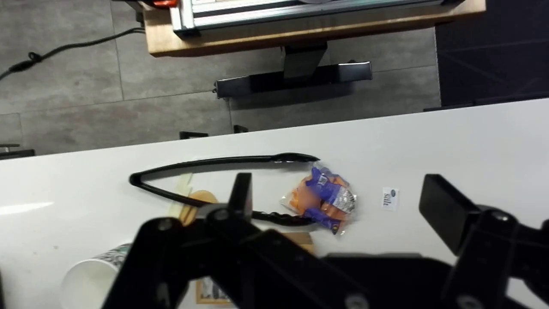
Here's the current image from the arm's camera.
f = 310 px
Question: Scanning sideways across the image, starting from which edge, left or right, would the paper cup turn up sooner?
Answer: left

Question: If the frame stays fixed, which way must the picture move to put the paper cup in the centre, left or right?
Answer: right

